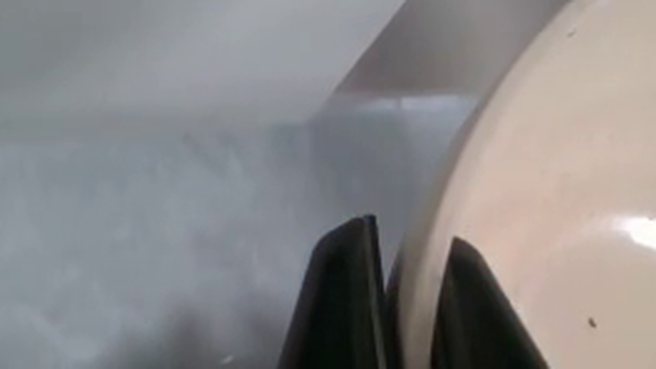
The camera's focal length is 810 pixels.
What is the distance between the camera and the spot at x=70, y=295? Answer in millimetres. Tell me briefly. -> In this image, the depth of the spot at x=70, y=295 is roughly 740 mm.
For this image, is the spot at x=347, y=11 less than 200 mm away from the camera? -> no
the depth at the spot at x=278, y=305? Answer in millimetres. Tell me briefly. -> The camera sees the spot at x=278, y=305 at a depth of 791 mm.
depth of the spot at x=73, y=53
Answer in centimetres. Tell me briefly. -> The spot at x=73, y=53 appears at a camera distance of 46.4 cm.
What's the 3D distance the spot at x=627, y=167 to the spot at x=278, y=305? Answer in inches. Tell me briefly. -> The real-world distance between the spot at x=627, y=167 and the spot at x=278, y=305 is approximately 25.7 in.
